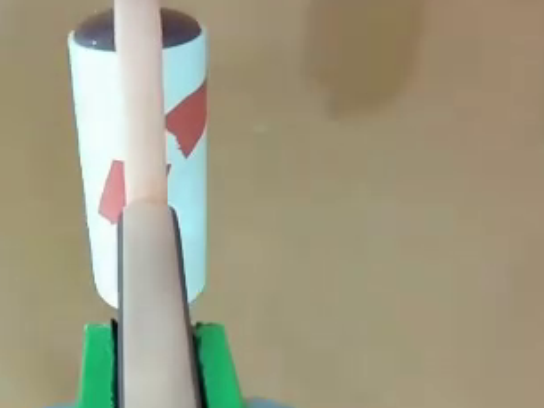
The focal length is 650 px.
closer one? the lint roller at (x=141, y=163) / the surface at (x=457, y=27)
lint roller at (x=141, y=163)
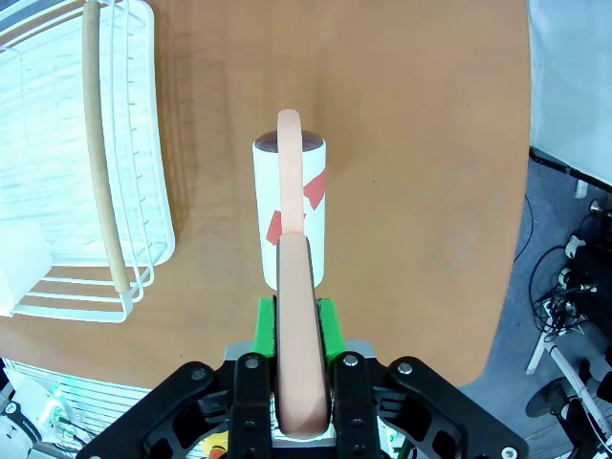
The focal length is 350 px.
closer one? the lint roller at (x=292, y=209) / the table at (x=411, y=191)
lint roller
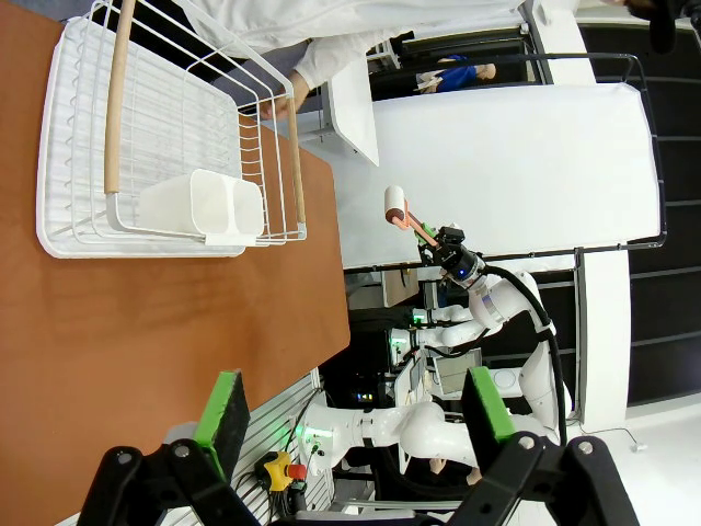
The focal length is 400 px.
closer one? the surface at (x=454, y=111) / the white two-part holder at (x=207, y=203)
white two-part holder at (x=207, y=203)
